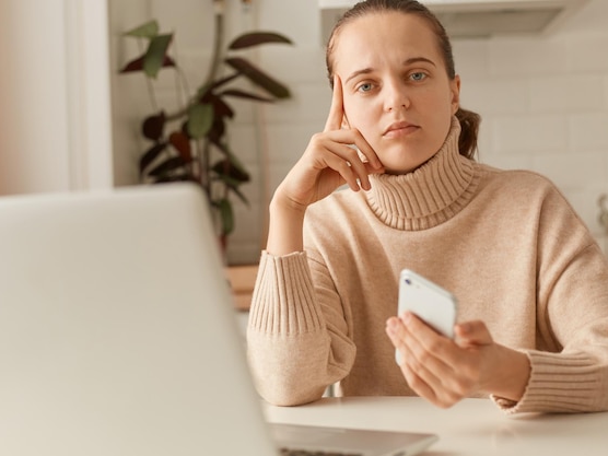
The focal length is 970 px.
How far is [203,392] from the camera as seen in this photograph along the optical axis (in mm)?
588

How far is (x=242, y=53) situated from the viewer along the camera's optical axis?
3.05 metres

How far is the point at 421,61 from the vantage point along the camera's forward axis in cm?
148

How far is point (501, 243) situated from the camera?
151cm

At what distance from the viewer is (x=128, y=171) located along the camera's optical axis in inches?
113

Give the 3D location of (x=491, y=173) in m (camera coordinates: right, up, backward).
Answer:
(0.31, 0.09, -1.59)

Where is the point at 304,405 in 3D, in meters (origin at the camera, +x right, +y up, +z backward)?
(0.00, -0.24, -1.30)

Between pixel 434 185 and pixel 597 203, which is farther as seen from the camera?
pixel 597 203

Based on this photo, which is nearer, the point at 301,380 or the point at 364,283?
the point at 301,380

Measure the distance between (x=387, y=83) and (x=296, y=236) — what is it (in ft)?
0.88

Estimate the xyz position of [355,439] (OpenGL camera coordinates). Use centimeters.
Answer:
(5, -20, -91)

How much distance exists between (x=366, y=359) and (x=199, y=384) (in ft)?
3.22

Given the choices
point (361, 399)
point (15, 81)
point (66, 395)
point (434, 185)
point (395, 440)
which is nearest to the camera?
point (66, 395)

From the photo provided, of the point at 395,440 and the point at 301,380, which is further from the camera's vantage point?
the point at 301,380

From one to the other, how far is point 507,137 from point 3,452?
254 centimetres

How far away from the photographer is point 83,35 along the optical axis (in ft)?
8.49

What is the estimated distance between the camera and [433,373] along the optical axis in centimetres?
101

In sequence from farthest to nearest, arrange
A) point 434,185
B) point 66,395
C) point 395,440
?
point 434,185
point 395,440
point 66,395

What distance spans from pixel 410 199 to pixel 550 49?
1.67 m

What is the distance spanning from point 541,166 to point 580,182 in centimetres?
12

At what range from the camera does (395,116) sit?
144 centimetres

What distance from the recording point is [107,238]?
0.56 meters

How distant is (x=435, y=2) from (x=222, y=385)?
209 centimetres
